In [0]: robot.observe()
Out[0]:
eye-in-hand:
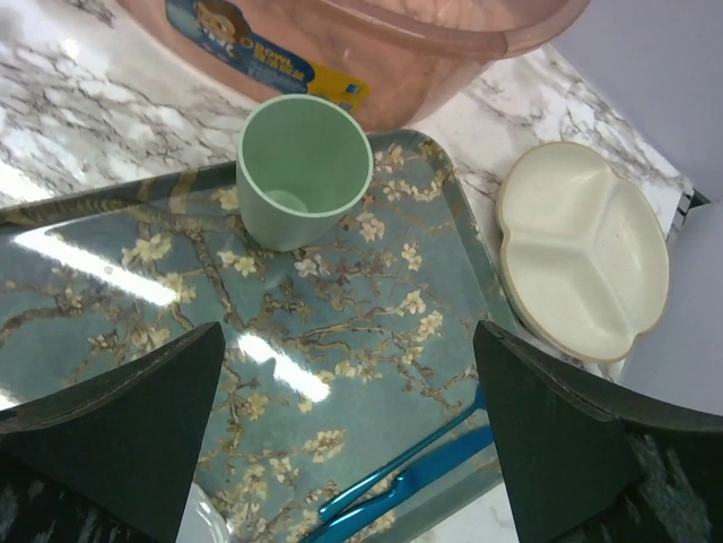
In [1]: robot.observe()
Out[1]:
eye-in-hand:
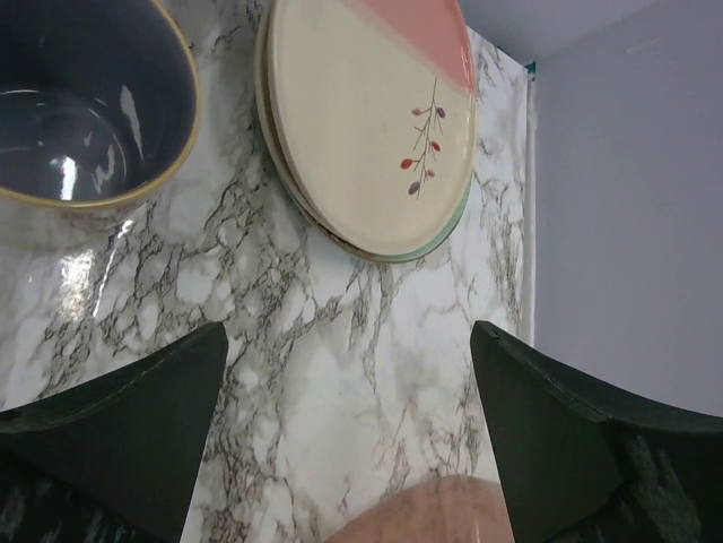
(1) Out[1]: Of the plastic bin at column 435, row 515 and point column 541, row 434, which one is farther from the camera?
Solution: plastic bin at column 435, row 515
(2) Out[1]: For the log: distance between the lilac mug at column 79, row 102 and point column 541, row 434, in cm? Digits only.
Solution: 24.9
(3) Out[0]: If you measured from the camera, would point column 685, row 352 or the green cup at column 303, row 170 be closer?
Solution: green cup at column 303, row 170
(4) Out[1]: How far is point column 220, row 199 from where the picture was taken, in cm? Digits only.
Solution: 28.0
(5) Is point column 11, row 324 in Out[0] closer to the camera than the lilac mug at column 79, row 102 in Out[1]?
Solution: no
